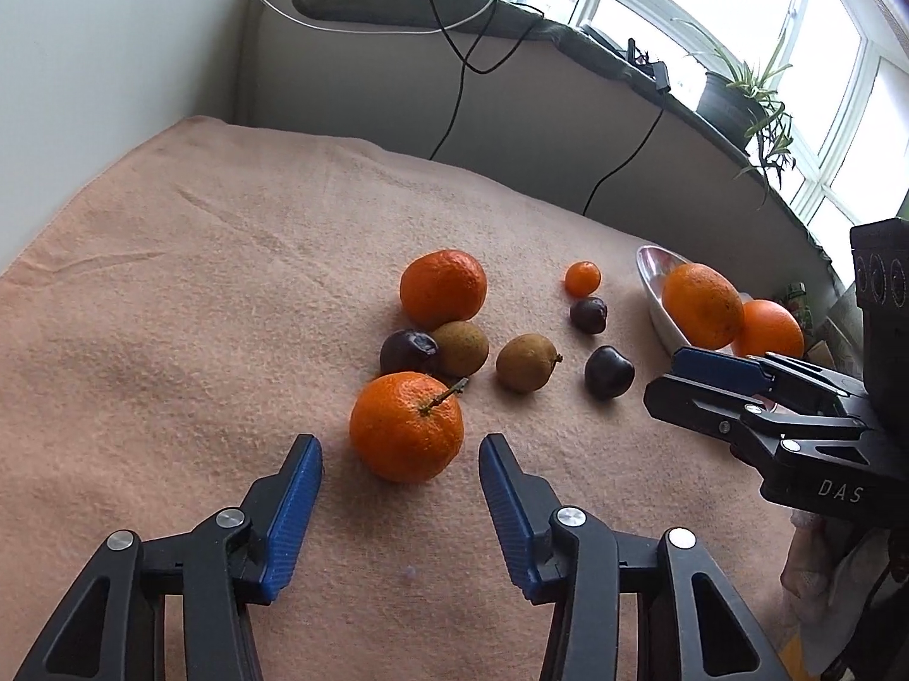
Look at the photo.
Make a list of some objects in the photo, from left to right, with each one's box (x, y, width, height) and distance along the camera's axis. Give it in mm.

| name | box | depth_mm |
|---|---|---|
| dark purple fruit | [379, 330, 60, 44] | 147 |
| brown round fruit | [431, 321, 58, 57] | 161 |
| brown round fruit | [496, 334, 67, 60] | 163 |
| small orange tomato | [564, 261, 37, 37] | 236 |
| dark purple fruit | [570, 297, 37, 38] | 212 |
| dark purple fruit | [584, 346, 51, 55] | 177 |
| white bowl | [636, 245, 116, 109] | 280 |

